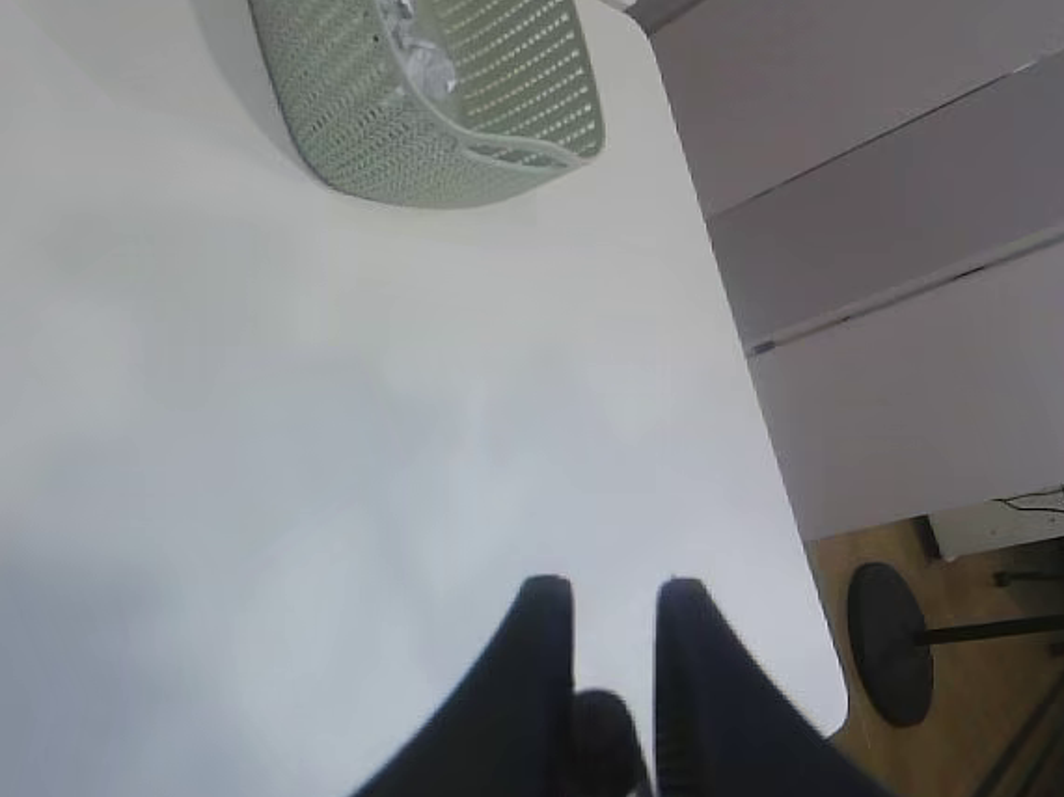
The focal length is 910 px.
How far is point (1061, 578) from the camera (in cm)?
315.4
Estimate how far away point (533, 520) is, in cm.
49.4
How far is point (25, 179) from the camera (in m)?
0.345
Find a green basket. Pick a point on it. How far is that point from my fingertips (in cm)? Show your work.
Where the fingertips would meet: at (615, 646), depth ≈ 12.0 cm
Green basket: at (528, 123), depth ≈ 52.3 cm
Forward = object depth − fingertip depth = 52.3 − 12.0 = 40.3 cm
Right of the fingertips ≈ -4.2 cm
Down from the fingertips ≈ -19.2 cm
Total distance = √(forward² + right² + down²) = √(40.3² + (-4.2)² + (-19.2)²) = 44.8 cm
